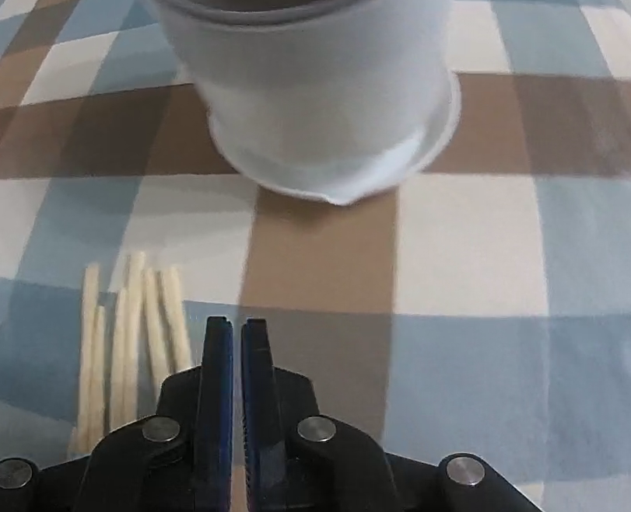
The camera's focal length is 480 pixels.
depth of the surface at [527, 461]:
6.0 in.
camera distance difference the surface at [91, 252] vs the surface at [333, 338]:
1.2 in.
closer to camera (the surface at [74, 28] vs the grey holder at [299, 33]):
The grey holder at [299, 33].
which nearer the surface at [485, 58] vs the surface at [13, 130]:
The surface at [485, 58].
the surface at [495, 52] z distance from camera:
9.1 in.
